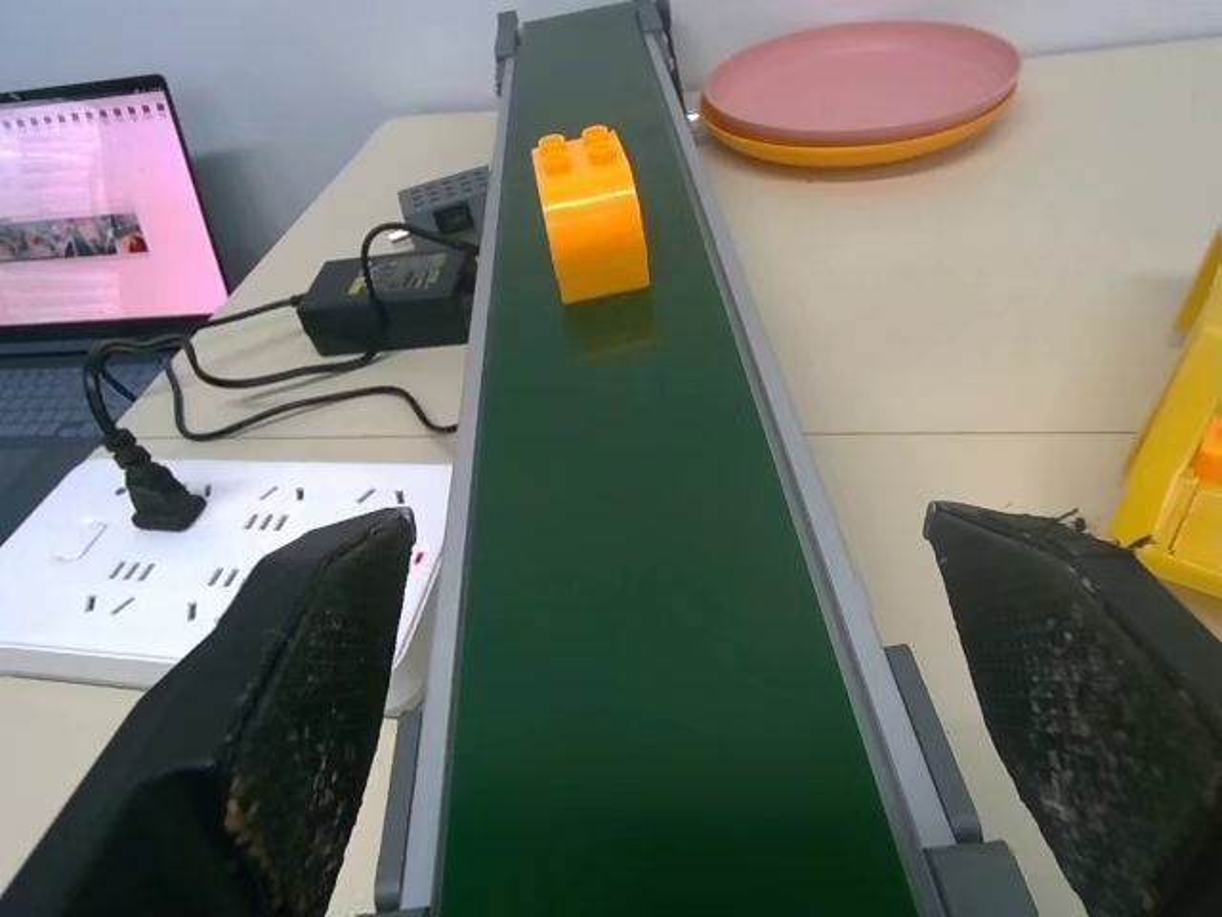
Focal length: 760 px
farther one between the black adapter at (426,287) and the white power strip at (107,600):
black adapter
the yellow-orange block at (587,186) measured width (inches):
1.3
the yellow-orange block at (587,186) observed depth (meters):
0.257
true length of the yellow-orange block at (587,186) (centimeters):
6.0
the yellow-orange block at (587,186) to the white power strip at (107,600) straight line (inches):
8.8
